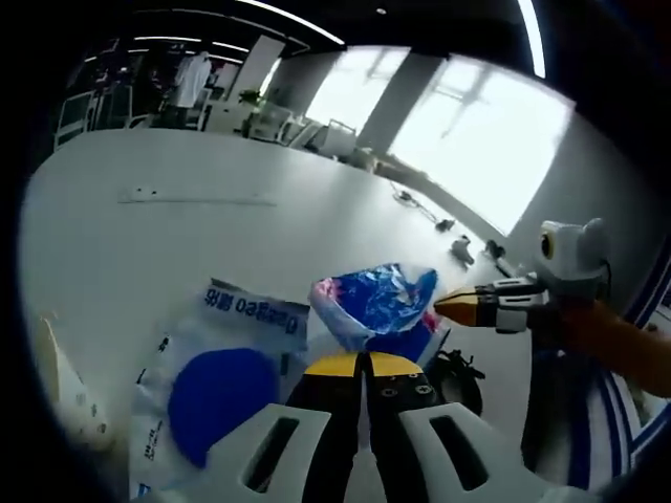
Q: Using depth, how far is pixel x=271, y=335 from pixel x=322, y=275?
Options: 8.4 cm | 13.2 cm
A: 13.2 cm
Q: Pixel x=304, y=335 closer than pixel x=382, y=379?
Options: No | Yes
A: No
Q: What's the distance from my viewpoint to pixel x=524, y=310?
Options: 15.7 cm | 2.7 cm | 8.7 cm | 4.8 cm
A: 15.7 cm
Q: I'd like to know how much farther pixel x=297, y=95 is than pixel x=322, y=275 from where the camera is.
Options: 338.2 cm | 193.4 cm
A: 338.2 cm
Q: How far does pixel x=524, y=310 sit from pixel x=297, y=95?
Options: 1642.8 cm | 918.7 cm | 2937.7 cm | 513.7 cm
A: 513.7 cm
